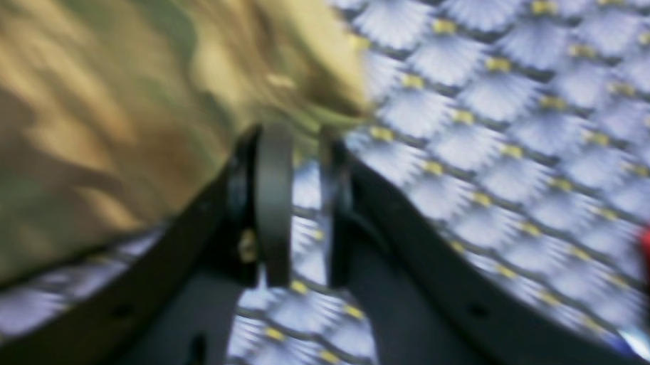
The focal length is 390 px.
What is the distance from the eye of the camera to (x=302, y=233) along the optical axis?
0.590 feet

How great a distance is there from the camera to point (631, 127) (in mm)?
199

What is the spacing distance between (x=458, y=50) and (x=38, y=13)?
166 mm

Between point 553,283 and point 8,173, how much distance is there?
257 millimetres

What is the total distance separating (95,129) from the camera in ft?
0.48

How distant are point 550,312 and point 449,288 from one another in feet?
0.62

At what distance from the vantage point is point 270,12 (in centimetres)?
15.4

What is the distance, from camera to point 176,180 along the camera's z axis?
0.507ft

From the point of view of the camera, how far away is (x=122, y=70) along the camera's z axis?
0.14 metres

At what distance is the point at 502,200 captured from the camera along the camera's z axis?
0.642 feet

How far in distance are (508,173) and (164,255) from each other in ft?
0.56

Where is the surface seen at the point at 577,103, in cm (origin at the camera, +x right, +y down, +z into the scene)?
(11.8, -3.7, 18.9)

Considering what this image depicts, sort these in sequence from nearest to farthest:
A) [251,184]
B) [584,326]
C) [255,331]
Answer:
[251,184] → [255,331] → [584,326]

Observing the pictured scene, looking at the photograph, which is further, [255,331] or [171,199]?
[255,331]

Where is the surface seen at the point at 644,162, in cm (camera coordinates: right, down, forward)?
(16.1, -1.0, 20.5)

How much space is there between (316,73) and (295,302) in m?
0.11

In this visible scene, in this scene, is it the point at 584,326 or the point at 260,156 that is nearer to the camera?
the point at 260,156

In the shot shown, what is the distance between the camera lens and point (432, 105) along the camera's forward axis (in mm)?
180

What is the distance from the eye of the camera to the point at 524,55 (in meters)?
0.18

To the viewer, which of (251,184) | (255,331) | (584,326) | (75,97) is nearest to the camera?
(251,184)

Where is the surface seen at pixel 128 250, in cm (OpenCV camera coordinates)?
(-8.6, 3.0, 16.6)

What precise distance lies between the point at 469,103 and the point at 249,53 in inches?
4.00

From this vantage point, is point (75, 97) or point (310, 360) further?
point (310, 360)
